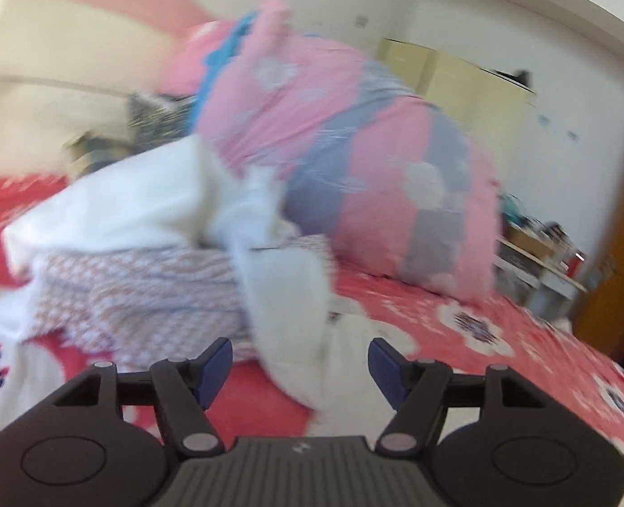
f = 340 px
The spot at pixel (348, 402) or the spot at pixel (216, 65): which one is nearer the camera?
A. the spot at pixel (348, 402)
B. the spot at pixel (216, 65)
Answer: A
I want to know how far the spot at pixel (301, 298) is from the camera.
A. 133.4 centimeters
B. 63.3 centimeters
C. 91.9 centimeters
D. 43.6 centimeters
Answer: D
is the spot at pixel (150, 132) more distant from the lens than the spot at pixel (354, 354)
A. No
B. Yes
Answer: B
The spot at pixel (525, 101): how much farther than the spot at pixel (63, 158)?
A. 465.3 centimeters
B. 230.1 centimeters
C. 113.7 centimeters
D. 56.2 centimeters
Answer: C
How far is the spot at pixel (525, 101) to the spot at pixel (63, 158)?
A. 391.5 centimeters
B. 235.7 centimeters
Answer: B
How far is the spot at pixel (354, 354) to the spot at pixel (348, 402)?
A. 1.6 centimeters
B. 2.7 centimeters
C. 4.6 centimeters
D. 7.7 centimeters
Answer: D
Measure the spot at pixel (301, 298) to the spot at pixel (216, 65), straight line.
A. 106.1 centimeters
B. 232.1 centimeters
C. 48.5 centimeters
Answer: C
